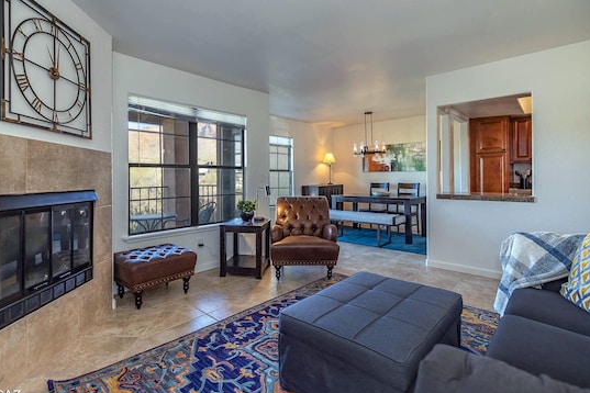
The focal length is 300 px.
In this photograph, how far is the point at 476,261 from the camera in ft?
12.7

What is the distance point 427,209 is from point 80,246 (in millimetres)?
4012

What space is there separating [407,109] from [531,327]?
511 centimetres

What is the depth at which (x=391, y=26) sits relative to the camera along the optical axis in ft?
8.69

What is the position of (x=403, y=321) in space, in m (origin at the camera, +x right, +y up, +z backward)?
(0.56, -0.65, -1.65)

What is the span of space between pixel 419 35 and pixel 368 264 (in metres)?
2.89

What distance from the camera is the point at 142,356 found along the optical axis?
202cm

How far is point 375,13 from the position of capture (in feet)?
7.95

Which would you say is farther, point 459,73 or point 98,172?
point 459,73

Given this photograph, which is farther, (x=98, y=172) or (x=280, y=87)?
(x=280, y=87)

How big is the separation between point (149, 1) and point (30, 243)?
6.31 ft

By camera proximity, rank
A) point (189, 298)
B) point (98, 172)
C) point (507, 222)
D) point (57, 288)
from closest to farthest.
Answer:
point (57, 288)
point (98, 172)
point (189, 298)
point (507, 222)

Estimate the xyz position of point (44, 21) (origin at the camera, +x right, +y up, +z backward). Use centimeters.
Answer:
(-171, 119, -188)

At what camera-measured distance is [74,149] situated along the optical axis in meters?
2.19

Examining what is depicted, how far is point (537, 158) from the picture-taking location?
3.44 metres

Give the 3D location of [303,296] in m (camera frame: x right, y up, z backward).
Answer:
(0.08, -1.00, -3.08)

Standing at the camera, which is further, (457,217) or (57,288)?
(457,217)

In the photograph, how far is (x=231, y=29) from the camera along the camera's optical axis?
2.61m

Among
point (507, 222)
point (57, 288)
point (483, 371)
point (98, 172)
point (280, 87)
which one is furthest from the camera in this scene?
point (280, 87)

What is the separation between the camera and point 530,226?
11.6 feet

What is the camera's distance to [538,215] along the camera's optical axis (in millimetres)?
3476

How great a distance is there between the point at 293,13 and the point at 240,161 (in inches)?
96.2

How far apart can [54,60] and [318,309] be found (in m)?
2.44
